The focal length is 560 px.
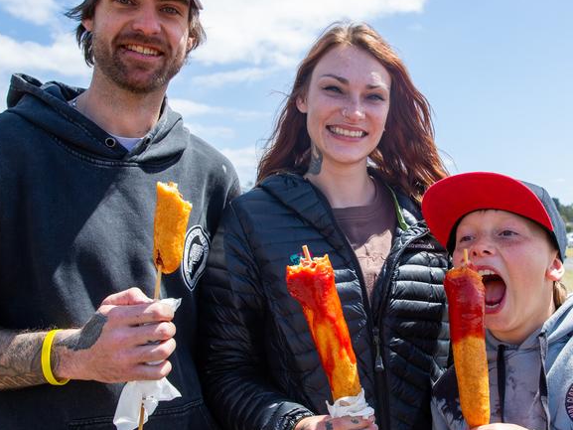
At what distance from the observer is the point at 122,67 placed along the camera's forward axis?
3.07m

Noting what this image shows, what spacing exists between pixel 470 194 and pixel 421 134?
1198 mm

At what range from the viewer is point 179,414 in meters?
2.93

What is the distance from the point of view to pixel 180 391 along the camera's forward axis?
2942 millimetres

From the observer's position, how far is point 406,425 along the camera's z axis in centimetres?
287

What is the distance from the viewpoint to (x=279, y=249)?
3.04 metres

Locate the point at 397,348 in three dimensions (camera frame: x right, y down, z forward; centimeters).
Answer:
(58, 69, 293)

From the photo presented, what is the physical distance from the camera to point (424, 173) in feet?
12.7

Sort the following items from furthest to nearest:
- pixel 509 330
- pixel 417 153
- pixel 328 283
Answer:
pixel 417 153 → pixel 509 330 → pixel 328 283

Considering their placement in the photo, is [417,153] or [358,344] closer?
[358,344]

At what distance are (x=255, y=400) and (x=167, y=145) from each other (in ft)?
4.84

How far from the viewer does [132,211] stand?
2950 millimetres

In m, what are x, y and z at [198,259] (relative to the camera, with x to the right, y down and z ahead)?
(-0.50, 0.25, 3.20)

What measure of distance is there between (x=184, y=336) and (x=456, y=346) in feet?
4.71

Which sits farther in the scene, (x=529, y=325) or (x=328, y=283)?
(x=529, y=325)

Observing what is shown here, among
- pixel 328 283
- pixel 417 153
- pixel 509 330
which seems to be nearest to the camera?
pixel 328 283

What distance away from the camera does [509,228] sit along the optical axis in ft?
9.27

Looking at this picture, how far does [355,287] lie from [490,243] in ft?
2.35

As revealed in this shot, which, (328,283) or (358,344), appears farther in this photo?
(358,344)

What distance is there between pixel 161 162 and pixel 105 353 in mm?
1186

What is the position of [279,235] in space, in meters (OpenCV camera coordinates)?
(-0.04, 0.11, 3.08)

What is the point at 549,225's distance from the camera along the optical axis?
9.10 feet

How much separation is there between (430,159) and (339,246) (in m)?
1.29
